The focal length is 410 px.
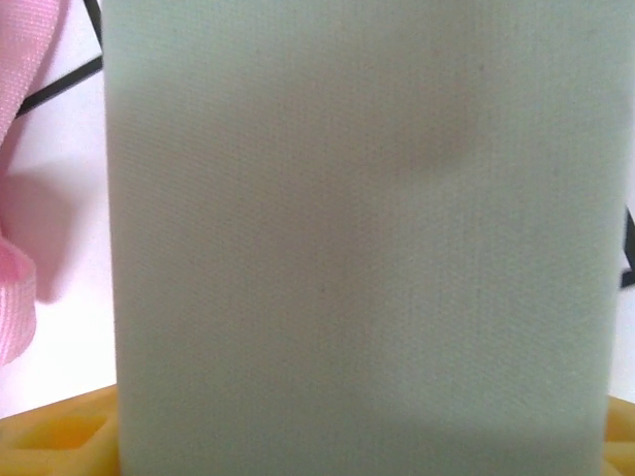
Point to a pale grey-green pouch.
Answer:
(360, 214)

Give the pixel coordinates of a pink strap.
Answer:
(9, 286)

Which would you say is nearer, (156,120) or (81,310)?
(156,120)

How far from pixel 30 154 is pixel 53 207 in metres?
0.02

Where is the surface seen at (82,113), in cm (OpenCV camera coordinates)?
(-6.6, -3.5, 11.3)

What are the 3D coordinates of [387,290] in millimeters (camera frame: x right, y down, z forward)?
(9, 6, 50)

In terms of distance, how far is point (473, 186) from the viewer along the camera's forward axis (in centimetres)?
4.7

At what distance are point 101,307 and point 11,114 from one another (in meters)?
0.06

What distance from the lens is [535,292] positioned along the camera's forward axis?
4.9cm

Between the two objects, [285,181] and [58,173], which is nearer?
[285,181]

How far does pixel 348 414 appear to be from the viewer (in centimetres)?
5.2

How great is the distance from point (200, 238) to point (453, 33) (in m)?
0.04

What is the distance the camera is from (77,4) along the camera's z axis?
0.11 meters

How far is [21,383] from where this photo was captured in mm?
122

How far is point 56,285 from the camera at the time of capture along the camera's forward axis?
118 millimetres

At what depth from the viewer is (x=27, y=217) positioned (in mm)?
119

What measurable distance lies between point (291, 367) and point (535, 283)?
0.104 feet

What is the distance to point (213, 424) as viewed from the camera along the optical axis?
2.13 inches
